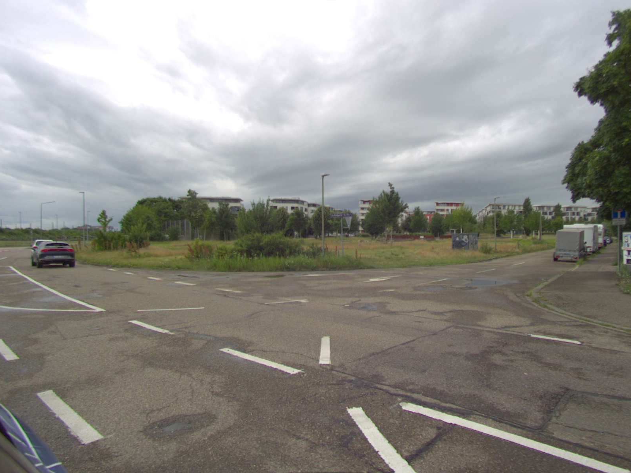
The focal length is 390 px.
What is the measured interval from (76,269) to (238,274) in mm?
10258

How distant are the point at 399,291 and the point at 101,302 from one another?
7.99 metres

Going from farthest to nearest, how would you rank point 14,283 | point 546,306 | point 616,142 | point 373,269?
point 373,269 → point 14,283 → point 616,142 → point 546,306

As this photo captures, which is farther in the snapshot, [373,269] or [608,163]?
[373,269]

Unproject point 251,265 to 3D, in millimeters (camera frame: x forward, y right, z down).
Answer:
(21380, -3408, 1541)

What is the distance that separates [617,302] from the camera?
834cm

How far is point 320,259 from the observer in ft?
73.4

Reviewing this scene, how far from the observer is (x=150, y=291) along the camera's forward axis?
12.4 meters

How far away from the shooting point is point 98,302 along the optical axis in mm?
10087

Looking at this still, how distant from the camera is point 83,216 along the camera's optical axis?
58.6 meters

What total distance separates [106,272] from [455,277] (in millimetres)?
16763

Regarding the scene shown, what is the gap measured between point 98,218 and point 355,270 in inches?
2005

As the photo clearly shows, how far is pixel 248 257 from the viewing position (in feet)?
75.4

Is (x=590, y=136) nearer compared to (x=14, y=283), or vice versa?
(x=590, y=136)

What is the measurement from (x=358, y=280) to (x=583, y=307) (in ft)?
26.0

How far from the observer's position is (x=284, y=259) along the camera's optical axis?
71.8ft

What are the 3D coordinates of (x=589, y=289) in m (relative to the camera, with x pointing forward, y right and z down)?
(10.11, 7.28, 1.37)

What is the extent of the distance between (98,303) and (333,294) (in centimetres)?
598

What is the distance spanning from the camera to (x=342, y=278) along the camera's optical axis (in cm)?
1603

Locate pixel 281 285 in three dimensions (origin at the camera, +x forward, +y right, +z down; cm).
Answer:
(1377, -115, 166)

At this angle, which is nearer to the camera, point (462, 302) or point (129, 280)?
point (462, 302)

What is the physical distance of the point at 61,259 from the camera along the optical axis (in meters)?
22.3

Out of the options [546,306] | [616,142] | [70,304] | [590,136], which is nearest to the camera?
[546,306]
